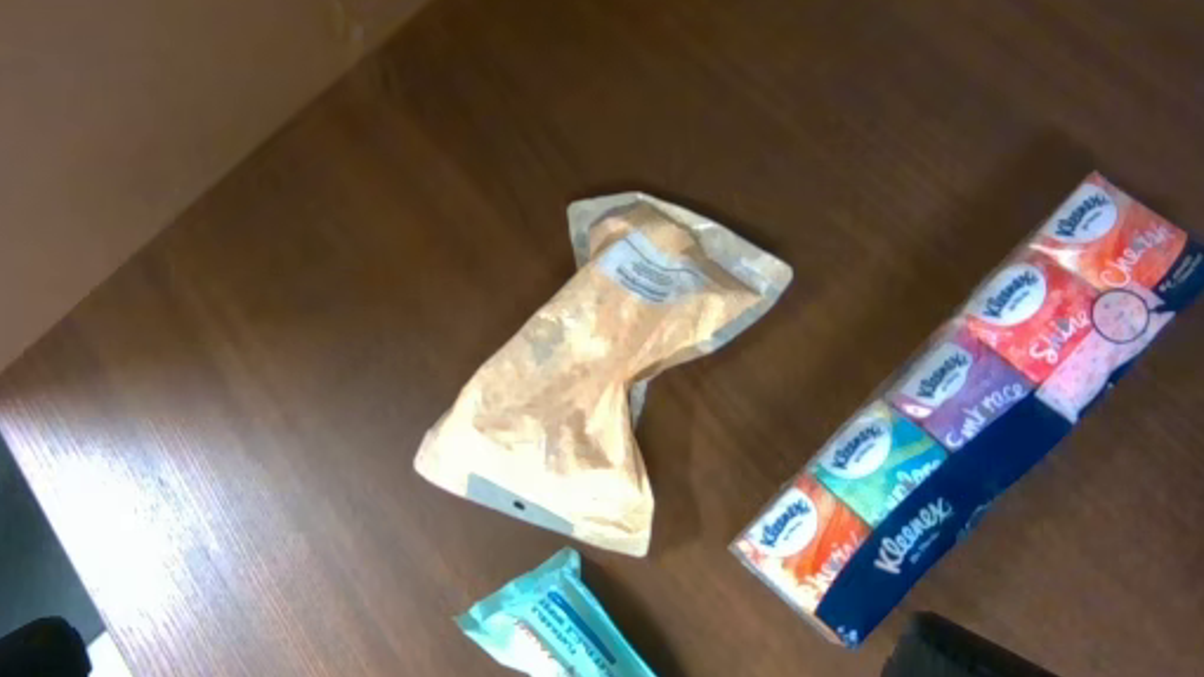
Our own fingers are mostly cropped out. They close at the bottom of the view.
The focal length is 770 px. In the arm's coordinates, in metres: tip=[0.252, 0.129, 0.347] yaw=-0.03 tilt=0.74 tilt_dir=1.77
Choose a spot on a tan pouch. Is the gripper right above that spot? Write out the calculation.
Tan pouch: pixel (527, 449)
Spot straight below the gripper: (640, 612)
Gap right in the image ~ -0.061 m
Gap up in the image ~ 0.091 m
Image right, in the arm's axes = (cos(yaw), sin(yaw)) = (cos(-0.03), sin(-0.03)) = (1.000, -0.030)
Image up, in the arm's axes = (-sin(yaw), cos(yaw)) = (0.030, 1.000)
Move = gap right * image right + gap up * image up = -0.061 * (1.000, -0.030) + 0.091 * (0.030, 1.000) = (-0.058, 0.093) m
New position = tip + move = (0.252, 0.129) + (-0.058, 0.093) = (0.194, 0.222) m
Length of the move = sqrt((-0.058)**2 + 0.093**2) = 0.110 m
Lined up (within 0.02 m)? 0.110 >= 0.02, so no
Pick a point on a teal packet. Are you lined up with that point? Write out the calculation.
Teal packet: pixel (539, 623)
Spot straight below the gripper: (640, 612)
Gap right in the image ~ -0.052 m
Gap up in the image ~ -0.007 m
Image right, in the arm's axes = (cos(yaw), sin(yaw)) = (cos(-0.03), sin(-0.03)) = (1.000, -0.030)
Image up, in the arm's axes = (-sin(yaw), cos(yaw)) = (0.030, 1.000)
Move = gap right * image right + gap up * image up = -0.052 * (1.000, -0.030) + (-0.007) * (0.030, 1.000) = (-0.052, -0.005) m
New position = tip + move = (0.252, 0.129) + (-0.052, -0.005) = (0.200, 0.124) m
Length of the move = sqrt((-0.052)**2 + (-0.005)**2) = 0.052 m
Lined up (within 0.02 m)? 0.052 >= 0.02, so no
